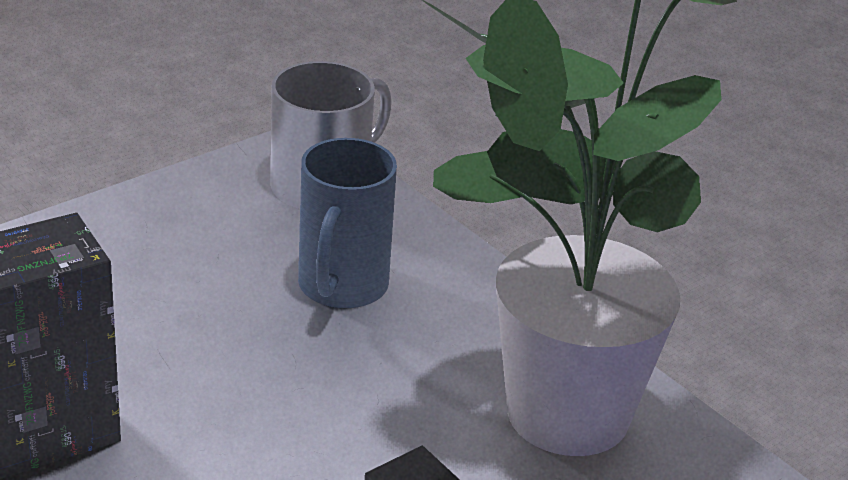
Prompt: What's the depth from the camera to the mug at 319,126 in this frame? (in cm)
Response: It's roughly 136 cm from the lens.

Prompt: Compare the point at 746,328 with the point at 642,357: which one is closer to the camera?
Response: It's the point at 642,357.

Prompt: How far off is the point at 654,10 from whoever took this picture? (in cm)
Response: I'd say 370 cm.

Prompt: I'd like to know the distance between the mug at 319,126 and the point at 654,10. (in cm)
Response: Just about 246 cm.

